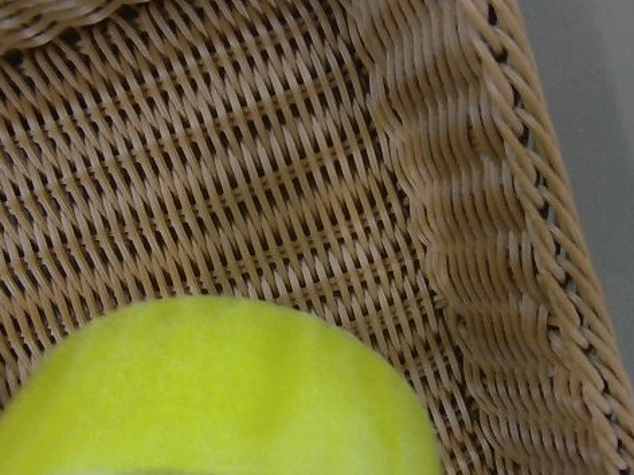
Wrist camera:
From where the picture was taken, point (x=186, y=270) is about 23 centimeters away.
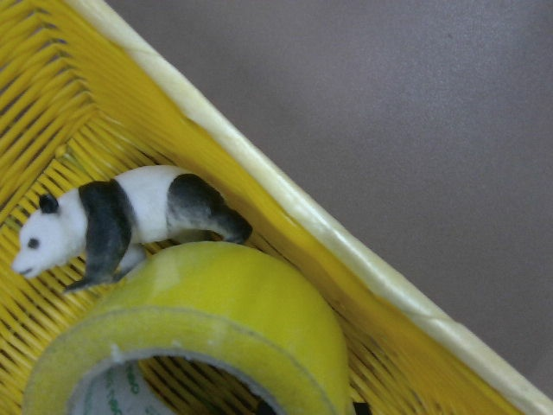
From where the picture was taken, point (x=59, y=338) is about 12 centimeters away.
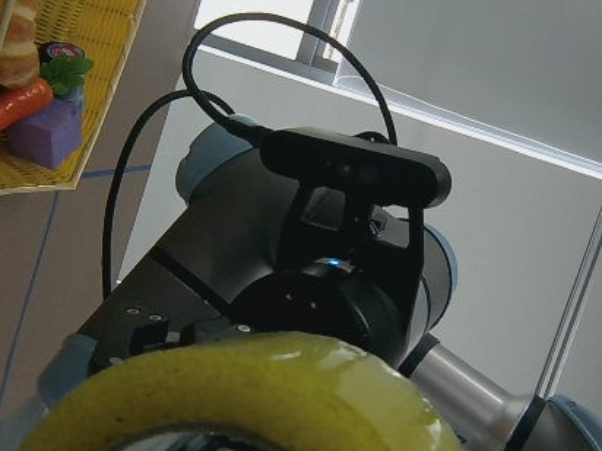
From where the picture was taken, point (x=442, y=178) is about 30 centimeters away.
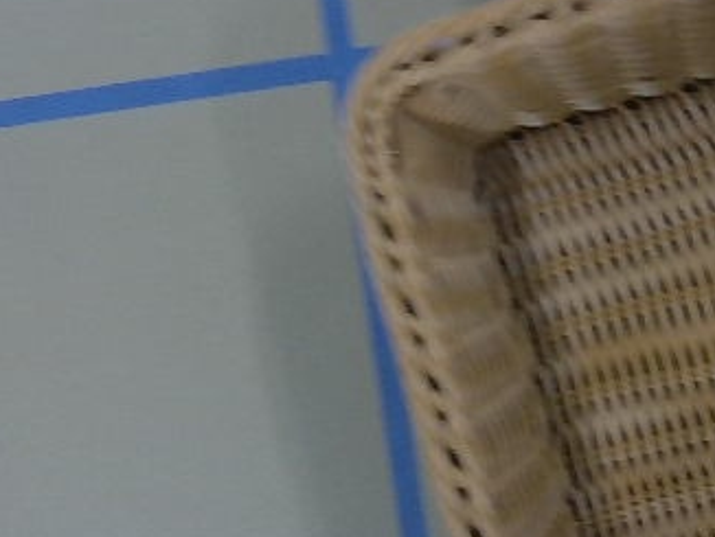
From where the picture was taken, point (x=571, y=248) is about 35 centimeters away.
